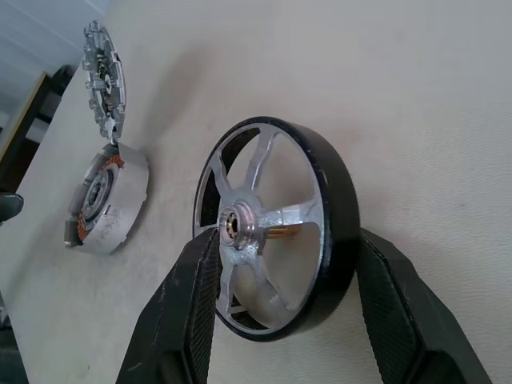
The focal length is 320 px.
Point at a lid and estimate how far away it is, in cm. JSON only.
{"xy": [102, 64], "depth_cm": 25.4}
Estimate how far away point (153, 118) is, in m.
0.289
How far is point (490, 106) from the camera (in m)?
0.102
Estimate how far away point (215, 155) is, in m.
0.139
